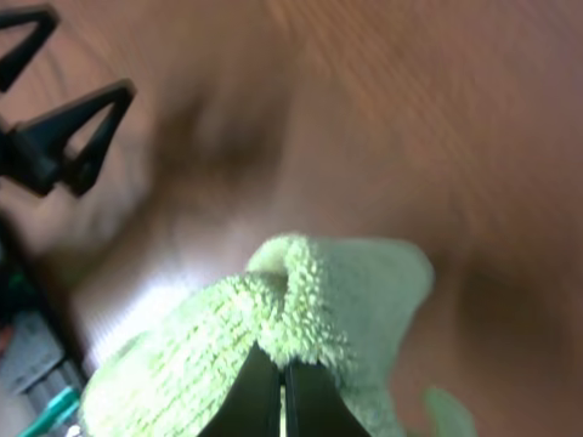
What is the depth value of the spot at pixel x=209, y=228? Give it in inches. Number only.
16.0
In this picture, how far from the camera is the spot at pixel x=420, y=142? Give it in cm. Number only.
40.1
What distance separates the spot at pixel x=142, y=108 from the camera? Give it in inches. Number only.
17.3
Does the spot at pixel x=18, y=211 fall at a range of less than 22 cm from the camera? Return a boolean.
false
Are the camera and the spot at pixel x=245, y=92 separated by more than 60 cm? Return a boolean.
false
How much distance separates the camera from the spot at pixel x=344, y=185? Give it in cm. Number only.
40.0
